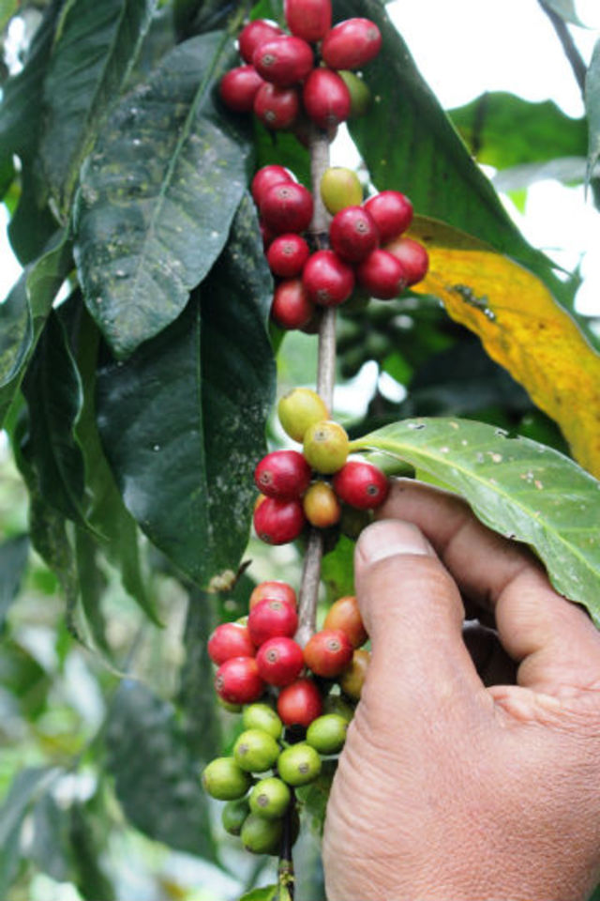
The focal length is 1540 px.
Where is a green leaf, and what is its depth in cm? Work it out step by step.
Position in the image: (196, 413)
Edge pixels: (171, 559), (247, 199)
Size in pixels = √((247 − 171)² + (559 − 199)²) = 368 px
Actual size ≈ 9.5 cm
Depth = focal length × actual size / size in pixels = 1540 × 9.5 / 368 = 39.8 cm
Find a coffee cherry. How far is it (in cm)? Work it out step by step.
Position in the image: (283, 60)
Edge pixels: (253, 63), (313, 58)
Size in pixels = √((313 − 253)² + (63 − 58)²) = 60 px
Actual size ≈ 1.6 cm
Depth = focal length × actual size / size in pixels = 1540 × 1.6 / 60 = 41.1 cm
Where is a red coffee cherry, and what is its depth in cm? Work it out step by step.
Position in the image: (352, 44)
Edge pixels: (322, 57), (379, 30)
Size in pixels = √((379 − 322)² + (57 − 30)²) = 63 px
Actual size ≈ 1.7 cm
Depth = focal length × actual size / size in pixels = 1540 × 1.7 / 63 = 41.6 cm
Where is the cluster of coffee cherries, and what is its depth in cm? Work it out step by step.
Position in the image: (281, 709)
Edge pixels: (249, 849), (292, 588)
Size in pixels = √((292 − 249)² + (849 − 588)²) = 265 px
Actual size ≈ 6.1 cm
Depth = focal length × actual size / size in pixels = 1540 × 6.1 / 265 = 35.4 cm
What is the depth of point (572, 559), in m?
0.349
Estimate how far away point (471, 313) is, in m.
0.450
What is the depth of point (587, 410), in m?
0.432
